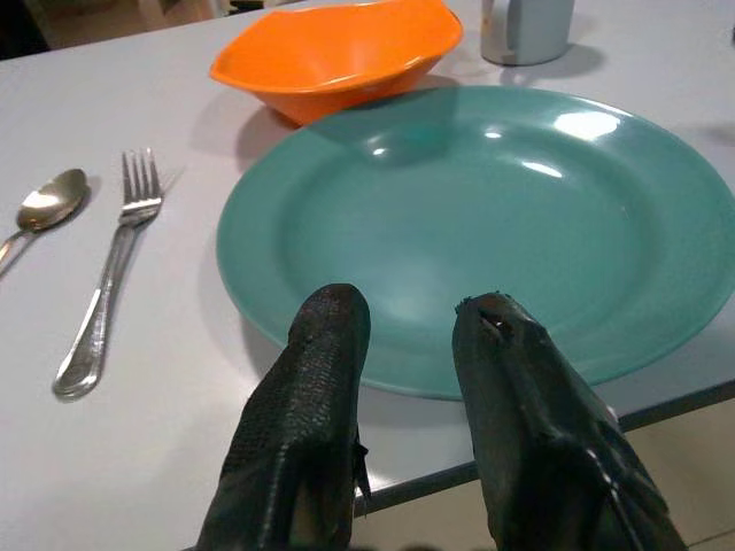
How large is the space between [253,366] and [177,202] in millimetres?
153

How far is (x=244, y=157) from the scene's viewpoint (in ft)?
1.085

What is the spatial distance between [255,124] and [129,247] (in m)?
0.151

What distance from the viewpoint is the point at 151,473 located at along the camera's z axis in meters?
0.173

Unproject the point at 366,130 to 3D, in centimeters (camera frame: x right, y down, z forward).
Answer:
(-0.4, -8.9, 28.1)

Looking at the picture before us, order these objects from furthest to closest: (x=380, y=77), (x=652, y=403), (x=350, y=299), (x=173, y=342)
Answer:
(x=380, y=77) → (x=173, y=342) → (x=652, y=403) → (x=350, y=299)

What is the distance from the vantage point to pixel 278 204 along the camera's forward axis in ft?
0.790

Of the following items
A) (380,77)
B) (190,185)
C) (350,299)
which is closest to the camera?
(350,299)

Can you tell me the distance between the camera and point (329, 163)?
0.268m

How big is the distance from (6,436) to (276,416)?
7.80 inches

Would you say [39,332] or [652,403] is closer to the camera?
[652,403]

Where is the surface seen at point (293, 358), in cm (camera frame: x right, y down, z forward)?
(-1.2, 1.2, 7.1)

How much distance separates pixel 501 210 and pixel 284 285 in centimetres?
11.8

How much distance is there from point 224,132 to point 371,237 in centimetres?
19.4

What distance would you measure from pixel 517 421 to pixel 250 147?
0.320 meters

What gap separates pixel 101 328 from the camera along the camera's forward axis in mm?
224

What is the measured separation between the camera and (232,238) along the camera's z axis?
21.4 cm

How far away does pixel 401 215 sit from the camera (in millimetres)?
249

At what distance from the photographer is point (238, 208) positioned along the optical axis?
9.05 inches

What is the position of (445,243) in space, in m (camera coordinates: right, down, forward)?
(0.035, -0.017, 0.229)

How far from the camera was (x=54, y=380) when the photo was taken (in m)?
0.208

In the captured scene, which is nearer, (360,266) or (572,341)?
(572,341)

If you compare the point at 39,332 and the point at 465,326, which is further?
the point at 39,332
